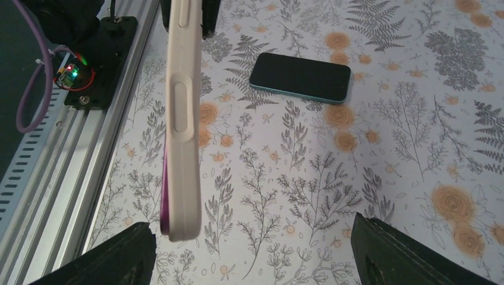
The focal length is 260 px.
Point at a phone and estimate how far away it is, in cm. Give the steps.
Position in the image: (298, 77)
Opposite edges: (253, 69), (348, 86)
Size in the image = sqrt((348 - 253)^2 + (86 - 69)^2) = 97 px
Physical size: about 14.5 cm
Depth = focal length * physical size / size in the image = 260 * 14.5 / 97 = 38.9 cm
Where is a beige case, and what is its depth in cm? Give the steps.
Position in the image: (184, 31)
Opposite edges: (166, 120), (198, 120)
Size in the image = 198 - 166 = 32 px
Physical size: about 1.2 cm
Depth = focal length * physical size / size in the image = 260 * 1.2 / 32 = 9.8 cm
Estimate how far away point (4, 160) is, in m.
0.369
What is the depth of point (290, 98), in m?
0.382
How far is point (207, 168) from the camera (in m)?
0.345
